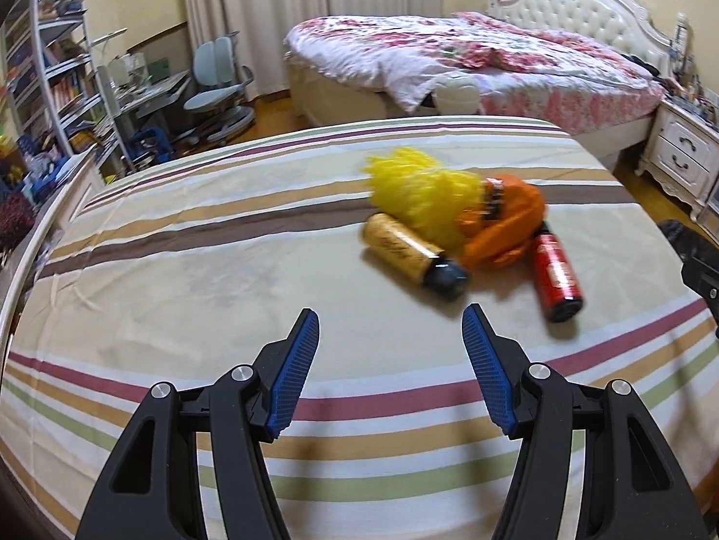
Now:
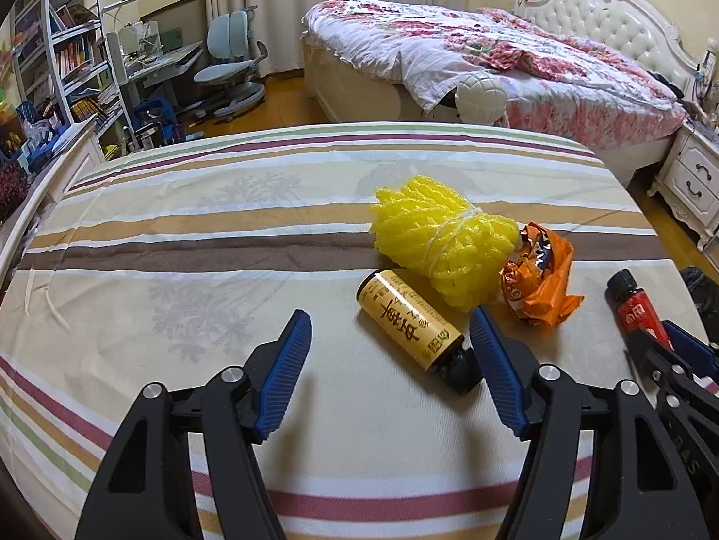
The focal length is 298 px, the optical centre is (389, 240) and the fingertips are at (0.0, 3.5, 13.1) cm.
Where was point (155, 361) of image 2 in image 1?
[190, 314]
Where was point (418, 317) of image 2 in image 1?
[407, 241]
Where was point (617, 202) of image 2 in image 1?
[580, 162]
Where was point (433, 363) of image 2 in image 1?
[422, 272]
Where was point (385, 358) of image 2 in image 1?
[386, 280]
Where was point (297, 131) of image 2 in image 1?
[296, 135]
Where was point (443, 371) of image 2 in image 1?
[432, 277]
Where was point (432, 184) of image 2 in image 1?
[413, 151]
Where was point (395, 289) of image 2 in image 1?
[388, 224]
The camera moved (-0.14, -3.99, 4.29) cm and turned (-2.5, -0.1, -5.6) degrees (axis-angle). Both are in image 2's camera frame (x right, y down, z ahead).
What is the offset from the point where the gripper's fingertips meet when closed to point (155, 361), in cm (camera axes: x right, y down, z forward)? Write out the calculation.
In image 1: (190, 314)
Lens distortion: too large to triangulate
Depth by eye ~ 12.0 cm
Right of the camera ~ -13.4 cm
Down from the camera ~ 6.9 cm
From the fingertips = (right, down, depth) - fingertips = (-13.4, 6.9, 12.0) - (0.0, 3.5, 13.1) = (-13.4, 3.4, -1.1) cm
Would closing now pinch that exact spot? no
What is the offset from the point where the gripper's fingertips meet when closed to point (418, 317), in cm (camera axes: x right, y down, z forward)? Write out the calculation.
In image 1: (407, 241)
Lens distortion: small
With the camera's turn undone = (407, 241) rotated by (2.5, 0.1, 5.6) degrees = (408, 230)
Parallax in y = 230 - 317 = -87 px
Pixels from centre = 230 - 240 = -10 px
Depth = (focal length * move down - pixels from centre * move ahead) / parallax = (298 * (-3.99) - (-10) * 4.29) / (-87) = (-1189.02 - (-42.9)) / (-87) = -1146.12 / (-87) = 13.2 cm
Right of the camera = (x - centre x) * depth / focal length = (418 - 389) * 13.2 / 298 = 1.3 cm
Down from the camera = (y - centre y) * depth / focal length = (317 - 240) * 13.2 / 298 = 3.4 cm
From the fingertips = (right, down, depth) - fingertips = (1.3, 3.4, 13.2) - (0.0, 3.5, 13.1) = (1.3, -0.1, 0.1) cm
Would closing now pinch that exact spot? yes
